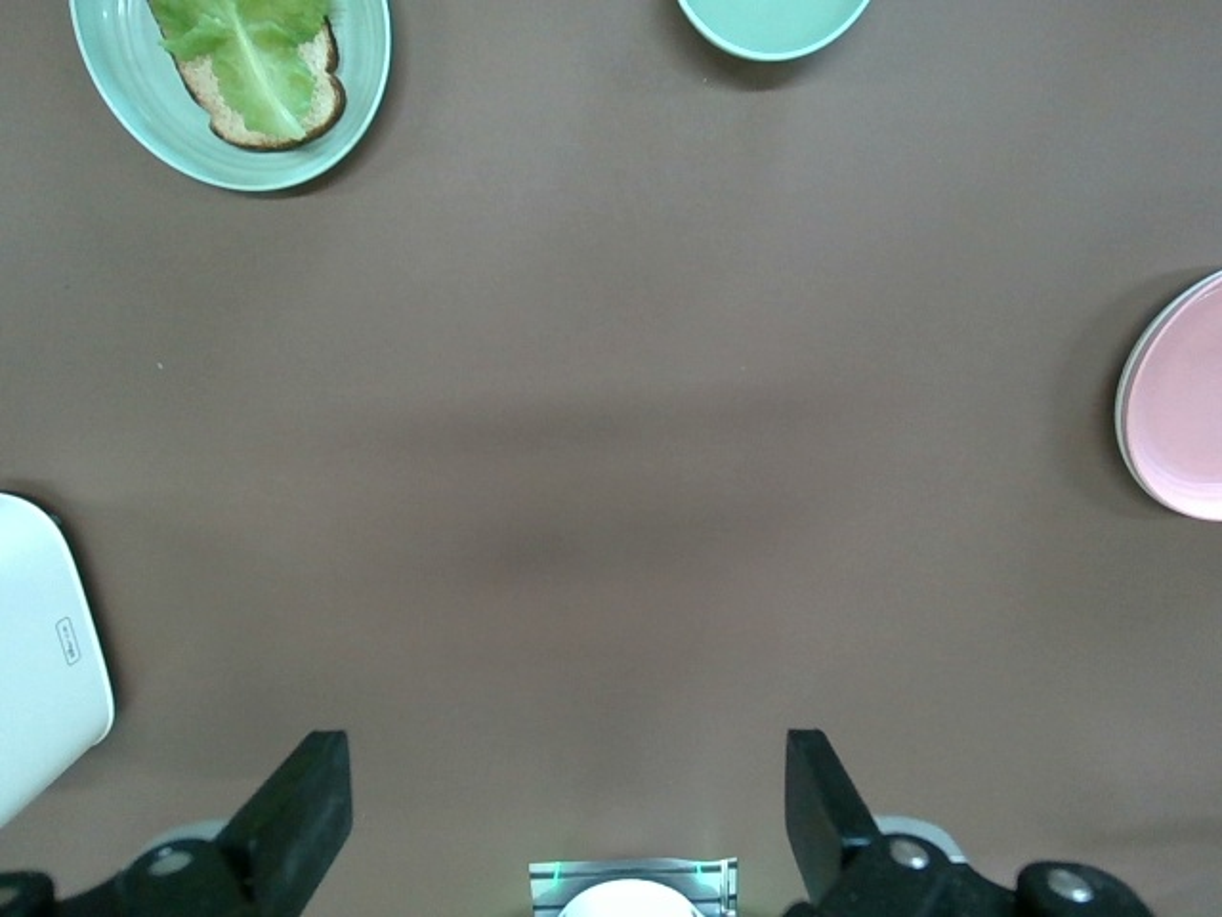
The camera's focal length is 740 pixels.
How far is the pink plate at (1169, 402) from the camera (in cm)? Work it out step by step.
Physical span ≈ 15.5 cm
Edges: (1168, 306), (1168, 507)
Span in the image = 507 - 306 = 201 px
Distance from the camera = focal length × physical span / span in the image = 740 × 15.5 / 201 = 57.1 cm
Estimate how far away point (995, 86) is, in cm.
50.1
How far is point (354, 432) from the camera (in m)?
0.566
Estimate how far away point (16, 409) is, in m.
0.558
